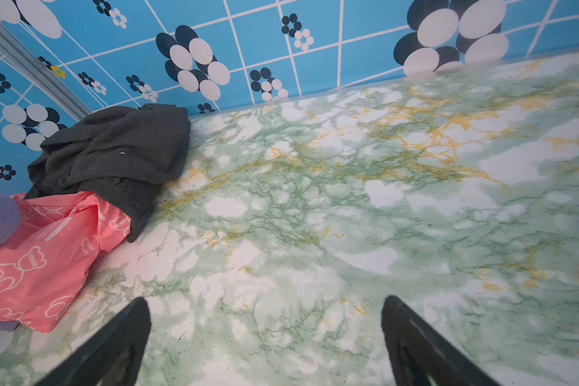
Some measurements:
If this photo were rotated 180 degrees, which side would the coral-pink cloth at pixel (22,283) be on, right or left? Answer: right
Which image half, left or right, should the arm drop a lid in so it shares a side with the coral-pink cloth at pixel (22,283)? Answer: left
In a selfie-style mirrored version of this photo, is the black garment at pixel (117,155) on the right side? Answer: yes
